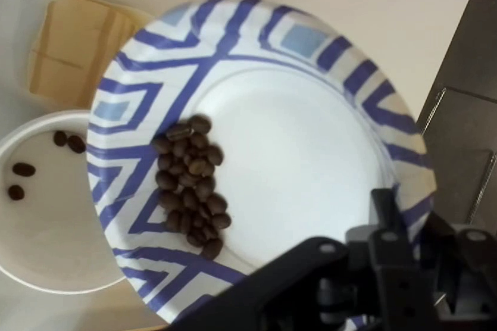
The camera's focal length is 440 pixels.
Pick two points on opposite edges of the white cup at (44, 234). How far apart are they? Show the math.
Physical span ≈ 8.1 cm
Endpoints: (22, 125), (57, 294)
Span in pixels = √((57 - 22)² + (294 - 125)²) = 173 px
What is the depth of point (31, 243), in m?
0.245
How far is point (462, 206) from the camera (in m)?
1.896
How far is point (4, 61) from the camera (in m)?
0.277
